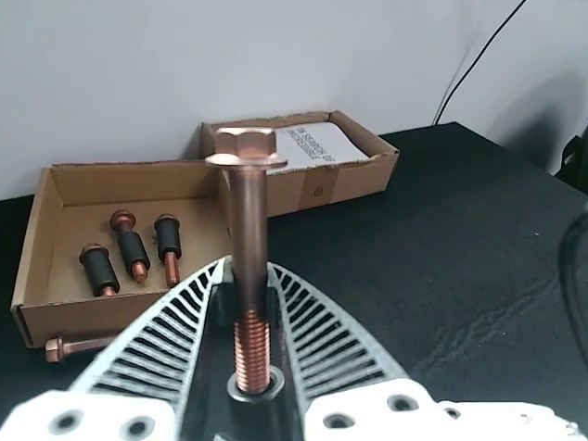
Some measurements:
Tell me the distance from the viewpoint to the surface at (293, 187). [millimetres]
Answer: Around 421 millimetres.
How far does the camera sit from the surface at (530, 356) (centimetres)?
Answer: Around 34.1 centimetres.
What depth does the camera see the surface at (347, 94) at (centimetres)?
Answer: Around 55.3 centimetres.
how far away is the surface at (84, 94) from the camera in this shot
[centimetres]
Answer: Around 36.2 centimetres.
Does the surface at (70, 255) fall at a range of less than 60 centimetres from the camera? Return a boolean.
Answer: True
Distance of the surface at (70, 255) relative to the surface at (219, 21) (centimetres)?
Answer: Around 25.1 centimetres.
